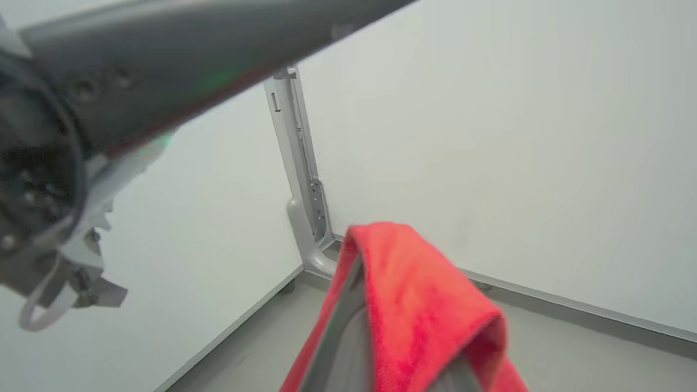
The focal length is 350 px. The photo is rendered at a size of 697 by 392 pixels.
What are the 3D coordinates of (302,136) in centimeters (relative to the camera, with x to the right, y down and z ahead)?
(-10.4, -13.4, 81.7)

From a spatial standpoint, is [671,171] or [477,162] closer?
[671,171]

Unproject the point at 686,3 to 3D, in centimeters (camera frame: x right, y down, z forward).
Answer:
(39.2, -22.6, 36.7)

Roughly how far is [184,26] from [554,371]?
722 mm

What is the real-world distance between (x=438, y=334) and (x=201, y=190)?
58.4cm

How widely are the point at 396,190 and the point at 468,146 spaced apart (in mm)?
190

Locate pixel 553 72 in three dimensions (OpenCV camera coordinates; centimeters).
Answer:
(29.3, -17.8, 48.1)

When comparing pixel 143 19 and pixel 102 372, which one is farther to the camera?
pixel 102 372

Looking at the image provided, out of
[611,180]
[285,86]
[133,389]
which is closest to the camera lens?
[611,180]

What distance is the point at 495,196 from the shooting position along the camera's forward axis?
2.018 ft

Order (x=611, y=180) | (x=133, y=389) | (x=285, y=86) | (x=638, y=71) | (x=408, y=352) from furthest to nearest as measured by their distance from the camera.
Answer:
1. (x=285, y=86)
2. (x=133, y=389)
3. (x=611, y=180)
4. (x=638, y=71)
5. (x=408, y=352)

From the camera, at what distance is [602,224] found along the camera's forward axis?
1.729 ft

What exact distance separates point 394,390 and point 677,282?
678 millimetres

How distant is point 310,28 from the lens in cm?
8.5

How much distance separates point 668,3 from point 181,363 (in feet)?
2.882

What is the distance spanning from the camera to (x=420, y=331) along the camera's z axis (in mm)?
68

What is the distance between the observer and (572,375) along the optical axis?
55.8 cm

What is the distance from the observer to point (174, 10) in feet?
0.249

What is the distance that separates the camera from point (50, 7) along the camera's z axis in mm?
410

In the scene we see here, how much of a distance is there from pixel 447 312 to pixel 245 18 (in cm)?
7.7

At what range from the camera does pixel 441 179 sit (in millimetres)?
668

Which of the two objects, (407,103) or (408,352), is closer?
(408,352)

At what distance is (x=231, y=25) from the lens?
79 mm
